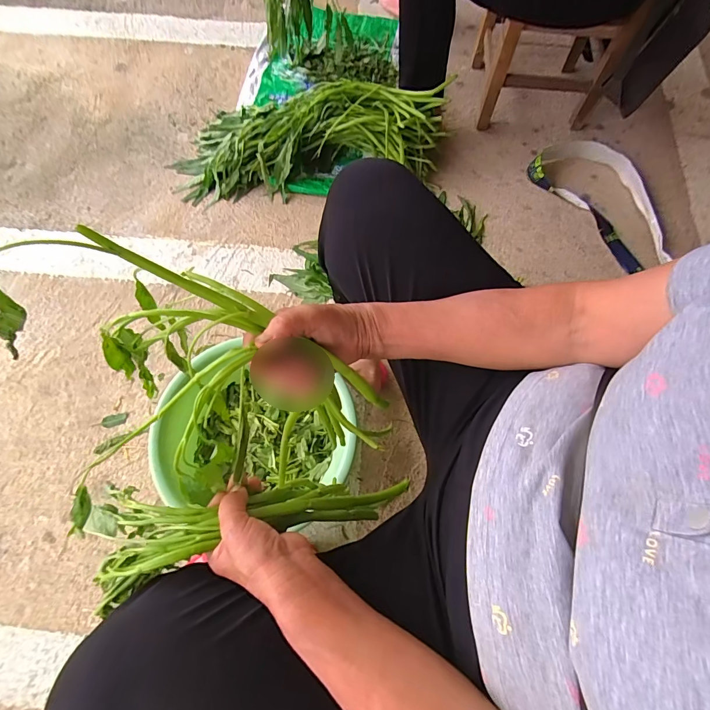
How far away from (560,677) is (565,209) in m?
1.015

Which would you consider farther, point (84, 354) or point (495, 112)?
point (495, 112)

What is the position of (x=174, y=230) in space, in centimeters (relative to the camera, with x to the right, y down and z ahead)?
(-42.3, -29.3, 88.9)

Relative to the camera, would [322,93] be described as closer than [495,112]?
Yes

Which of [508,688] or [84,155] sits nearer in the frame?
[508,688]

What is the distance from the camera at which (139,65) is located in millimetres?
992

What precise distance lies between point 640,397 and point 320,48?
120.4cm

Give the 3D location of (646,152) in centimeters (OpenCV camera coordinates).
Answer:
(80.5, -55.9, 104.3)

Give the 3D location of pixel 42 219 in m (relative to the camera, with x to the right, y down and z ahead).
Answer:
(-0.717, -0.312, 0.869)

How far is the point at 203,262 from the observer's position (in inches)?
34.19

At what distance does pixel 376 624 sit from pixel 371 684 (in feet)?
0.122

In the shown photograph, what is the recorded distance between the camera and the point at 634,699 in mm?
170

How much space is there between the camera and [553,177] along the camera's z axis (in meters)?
0.995

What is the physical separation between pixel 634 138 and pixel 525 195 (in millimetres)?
393

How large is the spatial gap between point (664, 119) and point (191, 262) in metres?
1.353

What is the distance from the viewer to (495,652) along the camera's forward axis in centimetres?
25.8

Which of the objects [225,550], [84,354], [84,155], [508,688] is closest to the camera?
[508,688]

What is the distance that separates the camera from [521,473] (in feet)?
0.900

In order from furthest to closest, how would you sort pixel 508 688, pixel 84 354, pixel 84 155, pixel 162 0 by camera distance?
pixel 162 0
pixel 84 155
pixel 84 354
pixel 508 688

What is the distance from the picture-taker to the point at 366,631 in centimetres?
28.6

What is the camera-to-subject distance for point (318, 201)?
0.947 metres

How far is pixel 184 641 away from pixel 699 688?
30.8 cm

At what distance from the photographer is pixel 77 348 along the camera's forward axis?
0.794 metres
